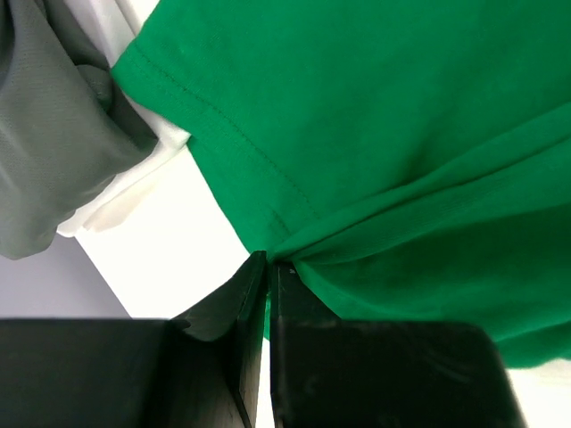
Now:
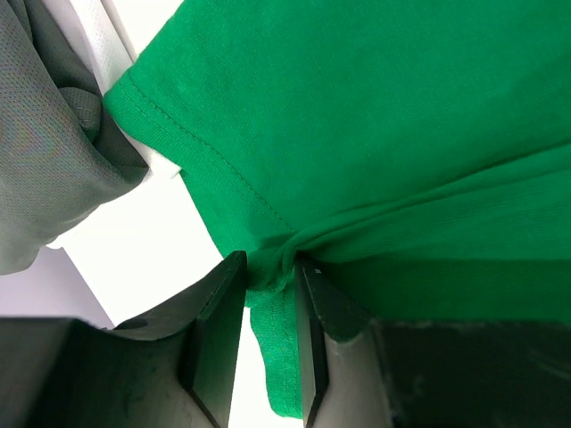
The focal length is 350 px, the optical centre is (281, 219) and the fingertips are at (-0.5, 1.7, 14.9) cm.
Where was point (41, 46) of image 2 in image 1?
[58, 31]
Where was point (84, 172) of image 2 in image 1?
[100, 140]
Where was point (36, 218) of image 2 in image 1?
[56, 188]
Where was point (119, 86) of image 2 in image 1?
[126, 54]
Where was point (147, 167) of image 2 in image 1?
[157, 138]
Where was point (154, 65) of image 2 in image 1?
[157, 30]
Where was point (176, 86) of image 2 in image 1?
[178, 49]
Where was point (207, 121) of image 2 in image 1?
[209, 80]
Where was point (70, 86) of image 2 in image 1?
[84, 64]
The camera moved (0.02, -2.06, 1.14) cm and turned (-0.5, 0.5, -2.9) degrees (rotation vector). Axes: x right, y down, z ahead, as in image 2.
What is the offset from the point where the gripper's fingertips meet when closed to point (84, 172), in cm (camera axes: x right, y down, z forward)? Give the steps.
Same point in image 1: (100, 140)
Lens distortion: small
Without the rotation = (100, 140) rotated by (0.5, -0.5, 2.9) degrees = (100, 127)
Disparity in y = 127 - 172 = -45 px
Pixels from centre = 127 - 219 = -92 px
Depth = (focal length * move down - pixels from centre * move ahead) / disparity = (350 * (-2.06) - (-92) * 1.14) / (-45) = (-721 - (-104.88)) / (-45) = -616.12 / (-45) = 13.7 cm
Right of the camera = (x - centre x) * depth / focal length = (84 - 281) * 13.7 / 350 = -7.7 cm
Down from the camera = (y - centre y) * depth / focal length = (172 - 219) * 13.7 / 350 = -1.8 cm
From the fingertips = (right, down, depth) - fingertips = (-7.7, -1.8, 13.7) - (-0.5, 1.7, 14.9) = (-7.2, -3.5, -1.2) cm
Between the fingers? no
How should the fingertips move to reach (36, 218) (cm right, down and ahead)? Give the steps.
Same point in image 1: (56, 188)
Lens distortion: small
Without the rotation = (56, 188) rotated by (0.5, -0.5, 2.9) degrees = (53, 173)
Disparity in y = 173 - 218 = -45 px
Pixels from centre = 173 - 219 = -46 px
Depth = (focal length * move down - pixels from centre * move ahead) / disparity = (350 * (-2.06) - (-46) * 1.14) / (-45) = (-721 - (-52.44)) / (-45) = -668.56 / (-45) = 14.9 cm
Right of the camera ~ -10.6 cm
Down from the camera ~ -0.1 cm
From the fingertips = (right, down, depth) - fingertips = (-10.6, -0.1, 14.9) - (-0.5, 1.7, 14.9) = (-10.1, -1.8, 0.0) cm
Between the fingers? no
